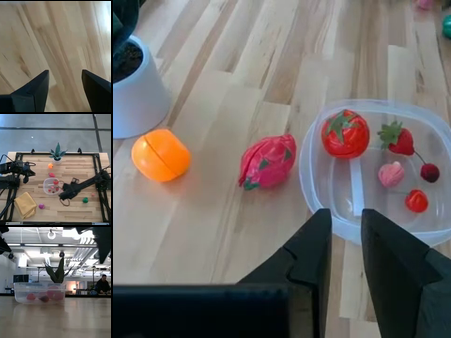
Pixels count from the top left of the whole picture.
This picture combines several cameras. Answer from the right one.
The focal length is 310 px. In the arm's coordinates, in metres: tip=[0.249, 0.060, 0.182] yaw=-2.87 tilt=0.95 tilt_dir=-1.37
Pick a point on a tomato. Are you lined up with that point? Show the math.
Tomato: pixel (344, 133)
Spot straight below the gripper: (314, 317)
Offset right in the picture: about 0.022 m
Offset up in the picture: about 0.158 m
Picture right, in the arm's axes = (cos(yaw), sin(yaw)) = (cos(-2.87), sin(-2.87)) = (-0.963, -0.268)
Picture up, in the arm's axes = (-sin(yaw), cos(yaw)) = (0.268, -0.963)
Move = offset right * picture right + offset up * picture up = 0.022 * (-0.963, -0.268) + 0.158 * (0.268, -0.963) = (0.021, -0.158) m
New position = tip + move = (0.249, 0.060) + (0.021, -0.158) = (0.270, -0.098) m
Length of the move = sqrt(0.021^2 + (-0.158)^2) = 0.159 m
Lined up (within 0.02 m)? 0.159 >= 0.02, so no
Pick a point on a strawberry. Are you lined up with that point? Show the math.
Strawberry: pixel (398, 138)
Spot straight below the gripper: (314, 317)
Offset right in the picture: about 0.090 m
Offset up in the picture: about 0.185 m
Picture right, in the arm's axes = (cos(yaw), sin(yaw)) = (cos(-2.87), sin(-2.87)) = (-0.963, -0.268)
Picture up, in the arm's axes = (-sin(yaw), cos(yaw)) = (0.268, -0.963)
Move = offset right * picture right + offset up * picture up = 0.090 * (-0.963, -0.268) + 0.185 * (0.268, -0.963) = (-0.037, -0.202) m
New position = tip + move = (0.249, 0.060) + (-0.037, -0.202) = (0.212, -0.142) m
Length of the move = sqrt((-0.037)^2 + (-0.202)^2) = 0.205 m
Lined up (within 0.02 m)? 0.205 >= 0.02, so no
